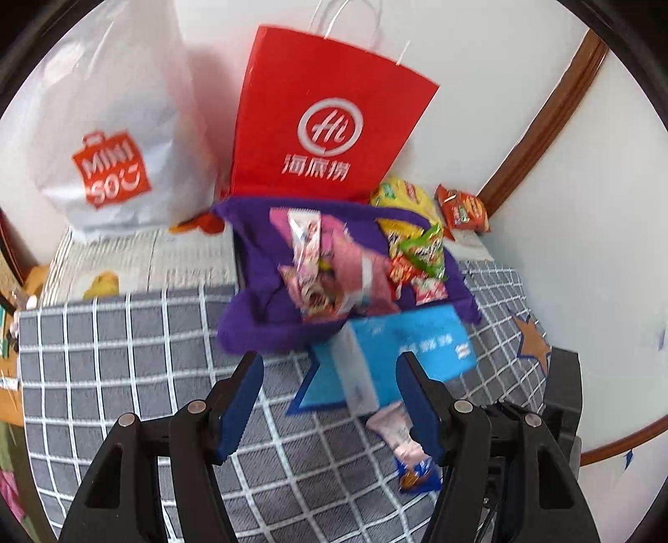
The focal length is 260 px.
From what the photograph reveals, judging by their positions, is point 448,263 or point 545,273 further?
point 545,273

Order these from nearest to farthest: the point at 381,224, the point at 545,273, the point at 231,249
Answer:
the point at 231,249 → the point at 381,224 → the point at 545,273

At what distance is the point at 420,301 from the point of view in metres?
0.35

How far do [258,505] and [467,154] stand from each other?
2.458ft

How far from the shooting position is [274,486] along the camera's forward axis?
0.565ft

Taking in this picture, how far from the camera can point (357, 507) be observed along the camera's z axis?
0.17 meters

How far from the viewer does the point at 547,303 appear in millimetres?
515

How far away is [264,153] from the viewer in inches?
11.36

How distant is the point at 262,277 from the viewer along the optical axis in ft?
0.93

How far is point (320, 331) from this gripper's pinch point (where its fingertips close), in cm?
12.0

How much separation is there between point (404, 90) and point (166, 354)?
1.322ft

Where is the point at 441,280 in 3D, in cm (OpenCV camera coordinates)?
(17.4, -1.5, 37.3)

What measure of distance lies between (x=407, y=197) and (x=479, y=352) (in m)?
0.32

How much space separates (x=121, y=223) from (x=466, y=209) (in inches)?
28.14

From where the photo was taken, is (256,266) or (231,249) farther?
(231,249)

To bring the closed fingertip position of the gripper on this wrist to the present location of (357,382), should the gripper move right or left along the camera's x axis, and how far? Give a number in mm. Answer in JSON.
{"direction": "right", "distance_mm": 26}

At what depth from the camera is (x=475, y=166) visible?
54.6 cm

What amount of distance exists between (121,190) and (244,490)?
0.33 m

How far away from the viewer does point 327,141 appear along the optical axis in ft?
0.98

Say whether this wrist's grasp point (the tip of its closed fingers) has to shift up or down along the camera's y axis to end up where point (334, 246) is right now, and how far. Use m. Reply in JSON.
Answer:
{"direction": "up", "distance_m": 0.083}

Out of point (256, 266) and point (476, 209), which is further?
point (476, 209)

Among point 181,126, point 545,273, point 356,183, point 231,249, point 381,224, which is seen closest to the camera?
point 181,126

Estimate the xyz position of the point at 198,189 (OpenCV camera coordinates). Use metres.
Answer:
(-0.171, -0.131, 0.284)

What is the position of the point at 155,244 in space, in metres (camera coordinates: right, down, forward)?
(-0.227, -0.059, 0.275)

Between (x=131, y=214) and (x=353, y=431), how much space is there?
1.171 ft

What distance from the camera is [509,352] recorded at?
1.192 feet

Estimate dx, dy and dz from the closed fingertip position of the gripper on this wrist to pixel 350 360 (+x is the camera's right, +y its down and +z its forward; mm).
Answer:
(20, 32, 105)
